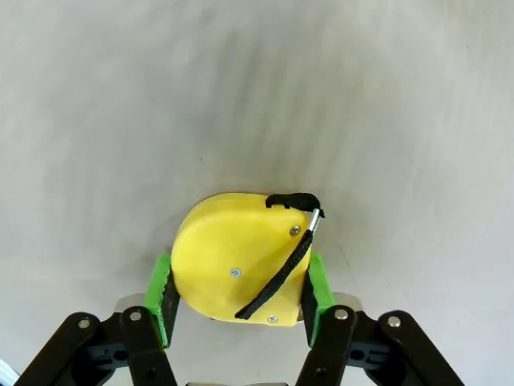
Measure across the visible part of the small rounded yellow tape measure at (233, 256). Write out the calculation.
True size ≈ 5.1 cm
Endpoints: (173, 251), (308, 263)
Size in pixels = √((308 - 173)² + (263 - 251)²) = 136 px
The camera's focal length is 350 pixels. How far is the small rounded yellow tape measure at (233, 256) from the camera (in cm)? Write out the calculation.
Depth = focal length × true size / size in pixels = 350 × 5.1 / 136 = 13.1 cm
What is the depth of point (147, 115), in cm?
13.7
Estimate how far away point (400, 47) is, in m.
0.123
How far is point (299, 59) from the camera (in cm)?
12.7
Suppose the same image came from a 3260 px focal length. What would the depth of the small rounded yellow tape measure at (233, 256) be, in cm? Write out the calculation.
Depth = focal length × true size / size in pixels = 3260 × 5.1 / 136 = 122.2 cm
